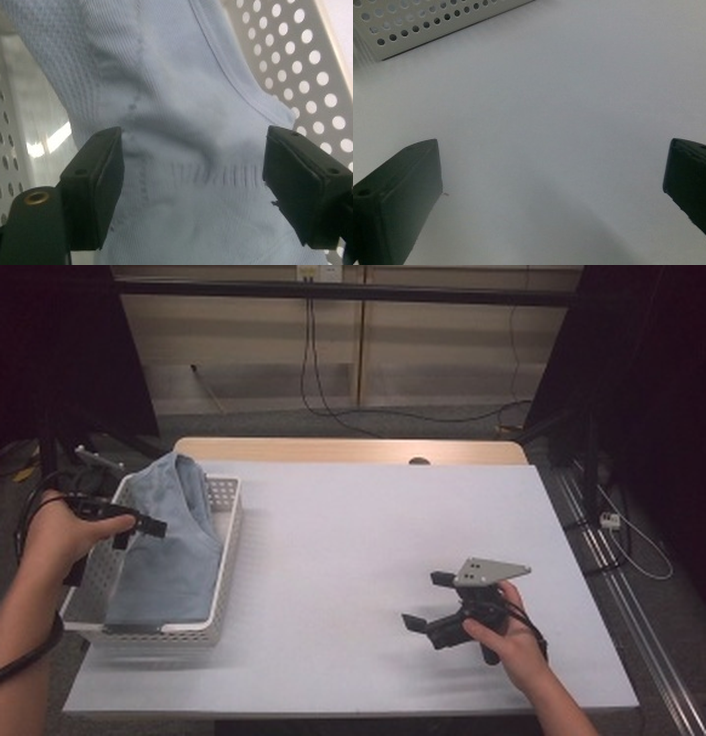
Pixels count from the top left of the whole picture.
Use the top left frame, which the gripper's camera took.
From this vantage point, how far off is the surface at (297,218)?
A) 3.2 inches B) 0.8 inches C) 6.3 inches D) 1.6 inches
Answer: A) 3.2 inches
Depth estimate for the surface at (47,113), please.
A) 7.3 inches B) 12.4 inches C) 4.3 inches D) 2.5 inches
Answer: A) 7.3 inches
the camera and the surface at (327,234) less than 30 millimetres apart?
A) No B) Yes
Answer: A) No
